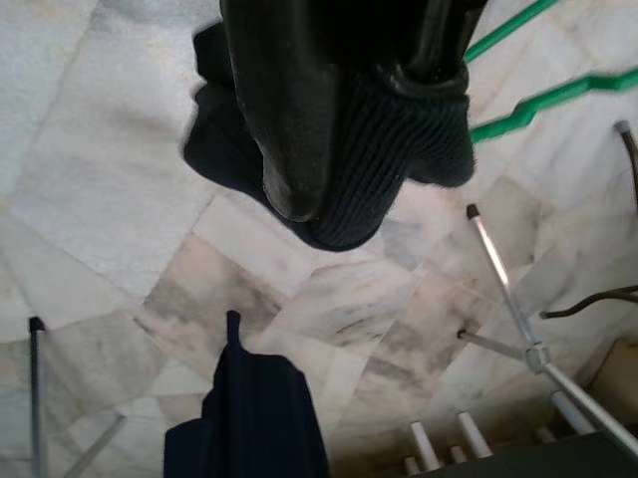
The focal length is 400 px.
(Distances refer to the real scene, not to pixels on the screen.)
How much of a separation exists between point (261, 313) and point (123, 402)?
486 mm

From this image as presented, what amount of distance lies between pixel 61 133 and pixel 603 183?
1235 millimetres

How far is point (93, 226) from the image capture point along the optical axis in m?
0.821

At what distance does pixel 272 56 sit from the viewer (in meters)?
0.069

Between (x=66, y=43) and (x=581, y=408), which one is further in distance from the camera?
(x=581, y=408)

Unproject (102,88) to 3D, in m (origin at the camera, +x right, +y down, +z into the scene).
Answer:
(-0.374, -0.274, 0.690)

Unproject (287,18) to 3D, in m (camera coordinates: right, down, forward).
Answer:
(-0.005, -0.036, 0.063)

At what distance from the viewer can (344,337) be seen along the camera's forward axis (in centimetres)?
113.1

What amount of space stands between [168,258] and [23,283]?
0.309m

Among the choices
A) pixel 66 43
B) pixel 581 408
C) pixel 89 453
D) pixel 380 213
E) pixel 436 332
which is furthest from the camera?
pixel 436 332

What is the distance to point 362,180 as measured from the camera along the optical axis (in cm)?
7.1

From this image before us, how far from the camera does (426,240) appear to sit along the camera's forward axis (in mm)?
1002

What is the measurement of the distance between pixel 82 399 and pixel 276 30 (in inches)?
50.18

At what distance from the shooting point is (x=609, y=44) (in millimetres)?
835

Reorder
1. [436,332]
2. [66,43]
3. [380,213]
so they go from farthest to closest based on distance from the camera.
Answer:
[436,332], [66,43], [380,213]

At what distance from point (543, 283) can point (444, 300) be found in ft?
1.039

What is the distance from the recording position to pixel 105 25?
0.645m

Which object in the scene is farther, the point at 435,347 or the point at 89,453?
the point at 435,347

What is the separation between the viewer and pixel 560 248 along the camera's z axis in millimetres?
1110

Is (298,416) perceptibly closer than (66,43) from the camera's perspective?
No

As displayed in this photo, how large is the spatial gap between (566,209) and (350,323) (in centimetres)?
64.5

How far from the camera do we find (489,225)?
3.334 ft

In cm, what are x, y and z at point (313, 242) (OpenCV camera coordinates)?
(-0.1, -0.1, 9.8)
